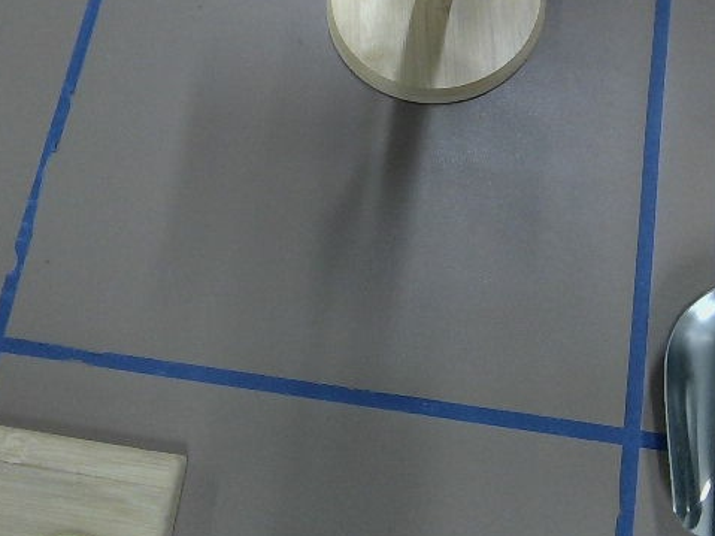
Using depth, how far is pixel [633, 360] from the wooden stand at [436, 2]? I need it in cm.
26.6 cm
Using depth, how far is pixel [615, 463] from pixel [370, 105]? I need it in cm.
27.7 cm
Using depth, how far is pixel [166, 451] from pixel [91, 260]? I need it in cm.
13.4 cm
